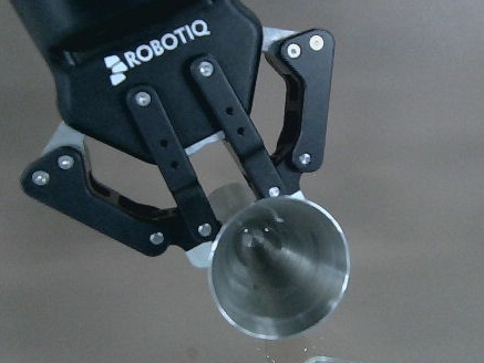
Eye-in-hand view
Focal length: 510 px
The width across the shiny steel conical cup works out to 0.047m.
The distance from the camera to the shiny steel conical cup is 0.204m.
